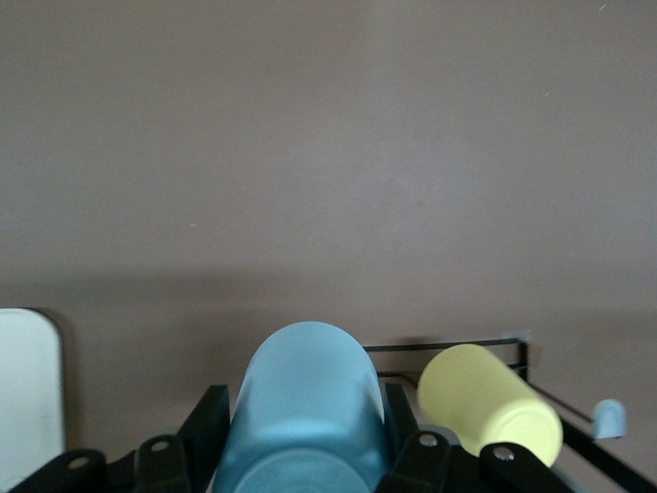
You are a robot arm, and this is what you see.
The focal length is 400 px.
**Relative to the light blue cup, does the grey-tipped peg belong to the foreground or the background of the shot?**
The background.

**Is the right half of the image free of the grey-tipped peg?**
No.

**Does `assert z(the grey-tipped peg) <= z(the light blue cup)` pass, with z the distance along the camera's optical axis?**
No.

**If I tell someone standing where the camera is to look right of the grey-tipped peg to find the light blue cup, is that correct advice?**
No.

